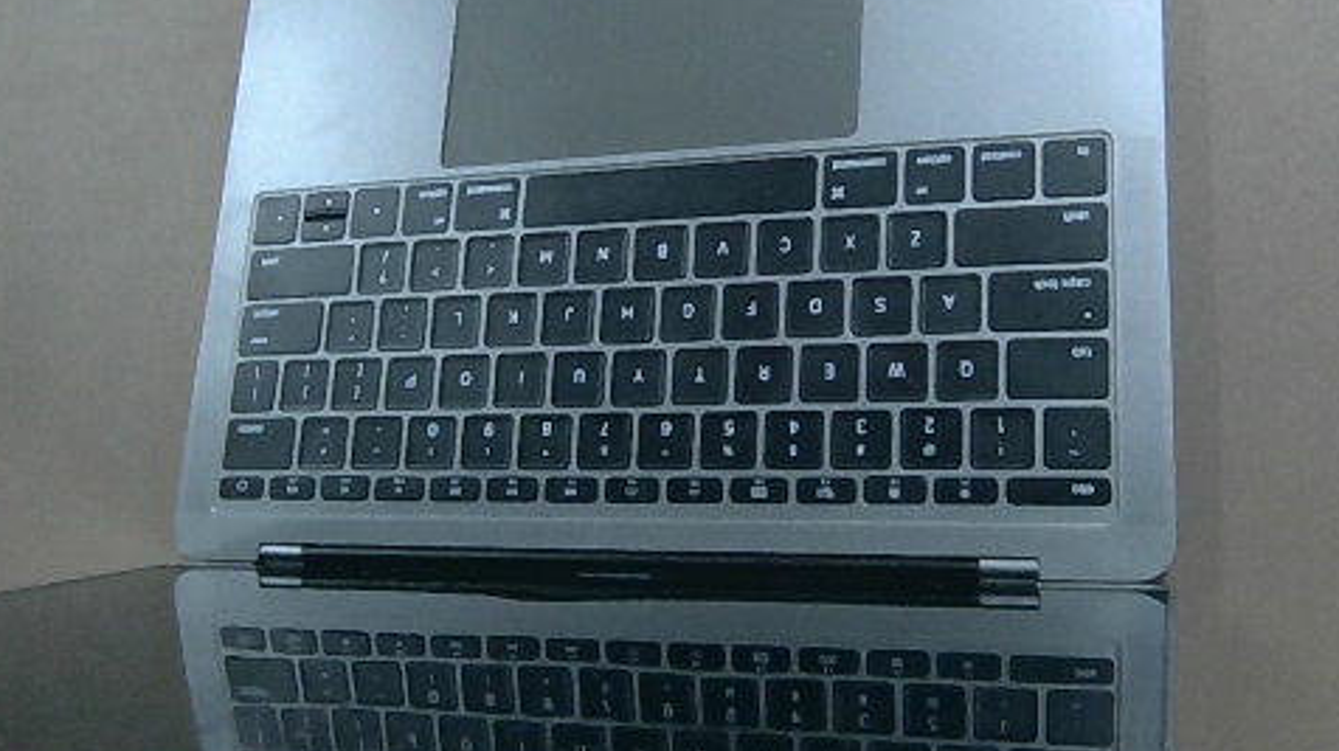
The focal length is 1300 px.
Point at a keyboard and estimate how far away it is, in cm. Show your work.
Position in the image: (865, 324)
Endpoints: (658, 164), (669, 501)
Span in the image = sqrt((669 - 658)^2 + (501 - 164)^2) = 337 px
Actual span ≈ 10.1 cm
Depth = focal length * actual span / span in the image = 1300 * 10.1 / 337 = 39.0 cm
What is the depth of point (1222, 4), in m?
0.36
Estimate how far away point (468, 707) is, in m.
0.24
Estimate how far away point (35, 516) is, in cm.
44.1
